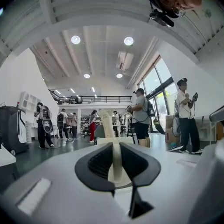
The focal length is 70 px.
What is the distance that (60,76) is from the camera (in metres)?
5.952

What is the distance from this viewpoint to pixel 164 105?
9.953 ft

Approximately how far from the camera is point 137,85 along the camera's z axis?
6107mm

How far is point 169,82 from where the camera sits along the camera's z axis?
8.275 feet

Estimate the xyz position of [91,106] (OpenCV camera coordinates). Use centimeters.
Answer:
(-204.3, -49.0, 634.3)

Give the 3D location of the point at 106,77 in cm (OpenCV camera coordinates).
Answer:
(-62.0, -404.0, 712.2)

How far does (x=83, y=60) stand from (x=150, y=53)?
569.0cm

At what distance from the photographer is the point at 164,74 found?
9.167ft

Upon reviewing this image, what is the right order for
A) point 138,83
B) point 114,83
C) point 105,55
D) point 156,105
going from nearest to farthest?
point 156,105
point 105,55
point 138,83
point 114,83

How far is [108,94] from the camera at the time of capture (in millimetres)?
7042

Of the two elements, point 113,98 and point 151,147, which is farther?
point 113,98

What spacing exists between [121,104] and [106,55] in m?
4.748

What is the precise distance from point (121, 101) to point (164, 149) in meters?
6.091

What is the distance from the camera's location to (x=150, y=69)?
3.935m

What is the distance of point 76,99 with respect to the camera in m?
6.554

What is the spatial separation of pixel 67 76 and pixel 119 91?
6.235 metres

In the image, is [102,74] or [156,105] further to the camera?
[102,74]
